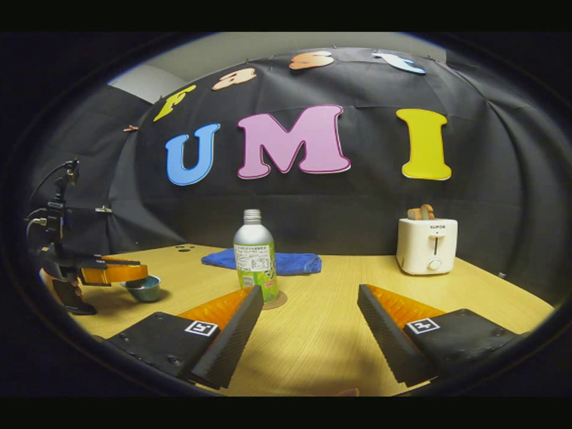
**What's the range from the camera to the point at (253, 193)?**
About 24.4 inches from the camera.

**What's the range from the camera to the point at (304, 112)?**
About 20.6 inches from the camera.

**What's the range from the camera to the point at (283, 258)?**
About 21.6 inches from the camera.

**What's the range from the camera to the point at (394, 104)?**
About 16.9 inches from the camera.

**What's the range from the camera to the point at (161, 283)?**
About 13.1 inches from the camera.

